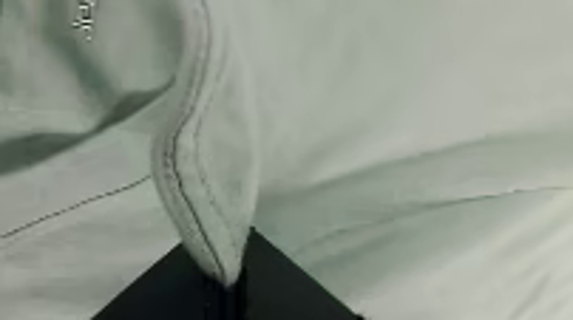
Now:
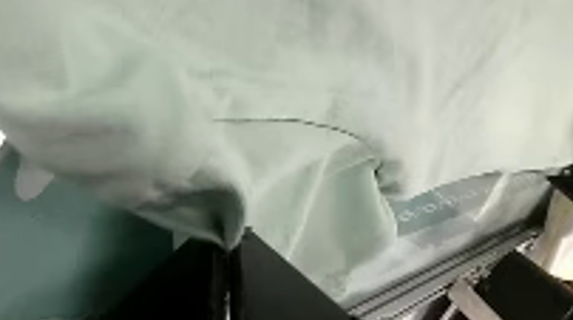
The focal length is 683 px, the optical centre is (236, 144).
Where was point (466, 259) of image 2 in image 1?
out of view
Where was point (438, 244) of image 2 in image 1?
out of view
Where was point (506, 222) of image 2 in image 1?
out of view
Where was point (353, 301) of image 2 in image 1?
out of view
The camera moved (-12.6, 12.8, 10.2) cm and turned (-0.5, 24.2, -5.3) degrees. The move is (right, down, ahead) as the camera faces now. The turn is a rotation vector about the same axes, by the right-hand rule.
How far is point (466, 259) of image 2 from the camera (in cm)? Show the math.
Same point in image 1: out of view, so can't triangulate
Estimated depth ~ 56.4 cm
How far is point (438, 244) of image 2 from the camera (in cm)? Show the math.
Same point in image 1: out of view, so can't triangulate
Estimated depth ~ 48.7 cm
